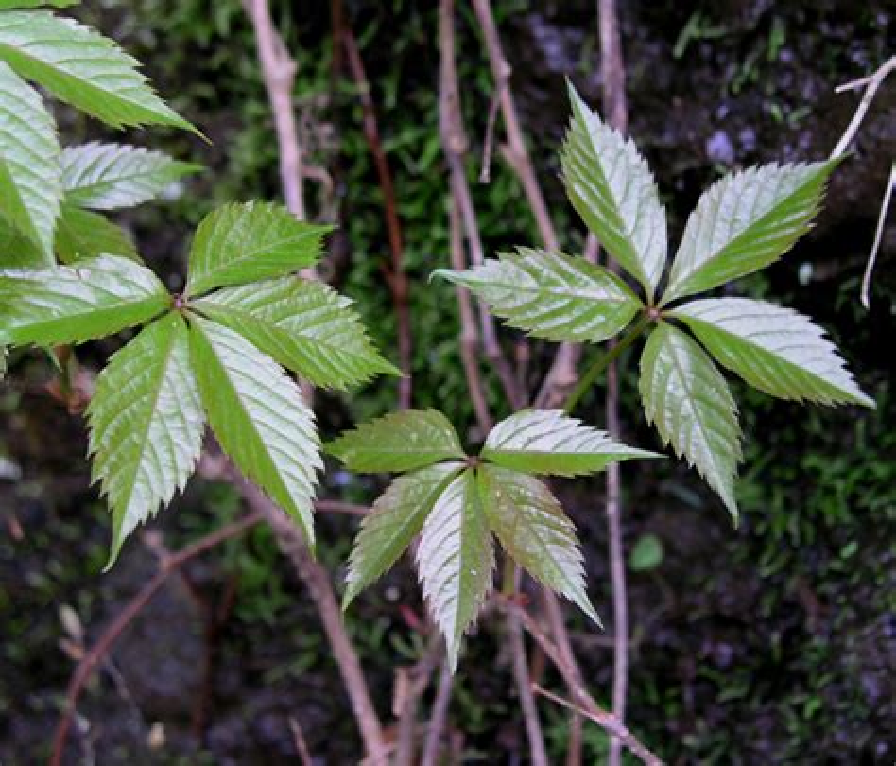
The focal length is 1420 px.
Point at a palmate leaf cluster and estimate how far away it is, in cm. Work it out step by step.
Location: (696, 267)
Edges: (564, 180), (870, 403)
Size in the image = sqrt((870 - 564)^2 + (403 - 180)^2) = 379 px
True size: about 9.7 cm
Depth = focal length * true size / size in the image = 1420 * 9.7 / 379 = 36.3 cm
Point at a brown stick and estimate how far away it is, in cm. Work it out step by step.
Location: (252, 494)
Edges: (263, 0), (377, 761)
Size in the image = sqrt((377 - 263)^2 + (761 - 0)^2) = 769 px
True size: about 25.0 cm
Depth = focal length * true size / size in the image = 1420 * 25.0 / 769 = 46.2 cm
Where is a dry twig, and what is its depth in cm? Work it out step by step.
Location: (390, 216)
Edges: (344, 23), (409, 405)
Size in the image = sqrt((409 - 344)^2 + (405 - 23)^2) = 387 px
True size: about 14.1 cm
Depth = focal length * true size / size in the image = 1420 * 14.1 / 387 = 51.7 cm
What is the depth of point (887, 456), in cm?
46.8
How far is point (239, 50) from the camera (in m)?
0.515
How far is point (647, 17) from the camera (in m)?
0.472
